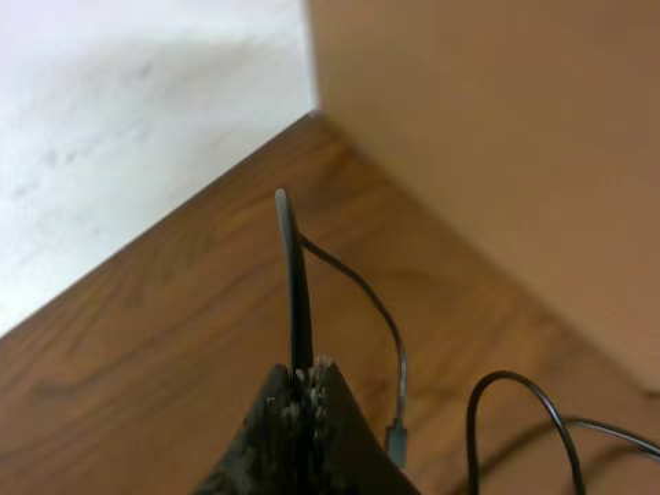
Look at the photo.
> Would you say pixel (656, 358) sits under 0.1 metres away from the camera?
No
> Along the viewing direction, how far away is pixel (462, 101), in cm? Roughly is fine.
32
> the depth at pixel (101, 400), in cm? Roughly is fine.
37
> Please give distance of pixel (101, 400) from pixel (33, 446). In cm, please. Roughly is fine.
7
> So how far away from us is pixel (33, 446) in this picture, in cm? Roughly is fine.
36
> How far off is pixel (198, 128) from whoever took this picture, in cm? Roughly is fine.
40
